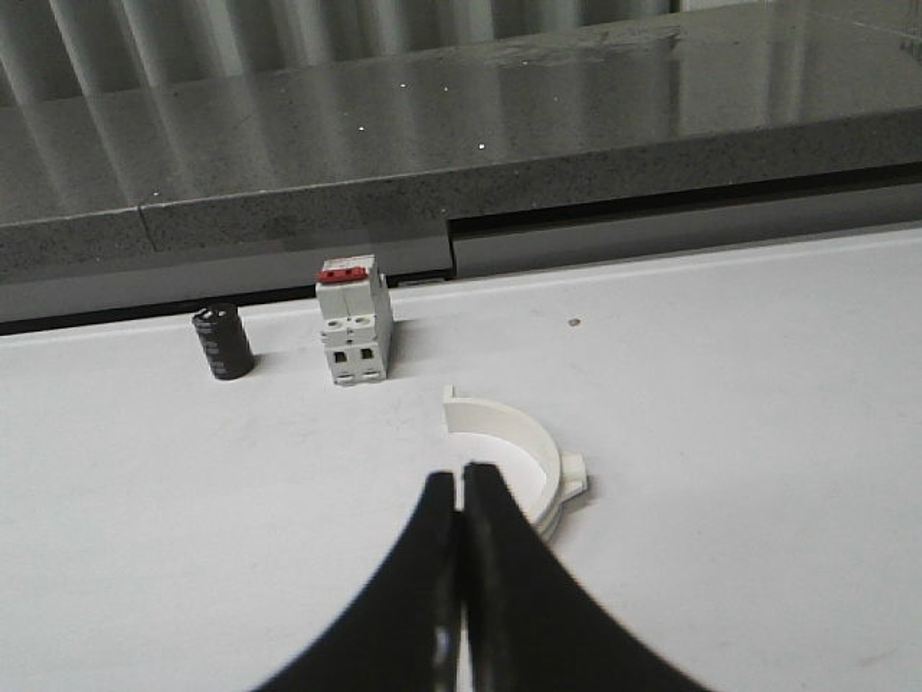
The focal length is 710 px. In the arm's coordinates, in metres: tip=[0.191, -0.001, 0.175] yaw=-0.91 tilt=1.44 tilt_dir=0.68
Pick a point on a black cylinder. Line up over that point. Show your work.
Black cylinder: pixel (219, 327)
Where the gripper would land: below the picture
Gap right in the picture ≈ -0.184 m
Gap up in the picture ≈ 0.334 m
Picture right, in the arm's axes = (cos(yaw), sin(yaw)) = (cos(-0.91), sin(-0.91)) = (0.614, -0.790)
Picture up, in the arm's axes = (-sin(yaw), cos(yaw)) = (0.790, 0.614)
Move = gap right × picture right + gap up × picture up = -0.184 × (0.614, -0.790) + 0.334 × (0.790, 0.614) = (0.151, 0.350) m
Goal = tip + move = (0.191, -0.001) + (0.151, 0.350) = (0.342, 0.349) m
Distance to move = √(0.151² + 0.350²) = 0.381 m
Lined up to begin with (within 0.02 m)? 0.381 ≥ 0.02, so no
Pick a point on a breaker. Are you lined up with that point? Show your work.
Breaker: pixel (353, 299)
Where the gripper would land: below the picture
Gap right in the picture ≈ -0.087 m
Gap up in the picture ≈ 0.323 m
Picture right, in the arm's axes = (cos(yaw), sin(yaw)) = (cos(-0.91), sin(-0.91)) = (0.614, -0.790)
Picture up, in the arm's axes = (-sin(yaw), cos(yaw)) = (0.790, 0.614)
Move = gap right × picture right + gap up × picture up = -0.087 × (0.614, -0.790) + 0.323 × (0.790, 0.614) = (0.202, 0.267) m
Goal = tip + move = (0.191, -0.001) + (0.202, 0.267) = (0.393, 0.266) m
Distance to move = √(0.202² + 0.267²) = 0.335 m
Lined up (within 0.02 m)? 0.335 ≥ 0.02, so no
